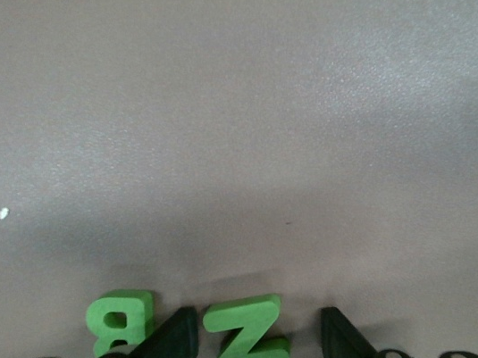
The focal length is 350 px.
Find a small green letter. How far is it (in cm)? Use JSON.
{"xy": [121, 316], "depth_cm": 14.6}
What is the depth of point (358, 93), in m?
0.138
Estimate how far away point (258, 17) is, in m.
0.136
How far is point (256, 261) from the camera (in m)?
0.145
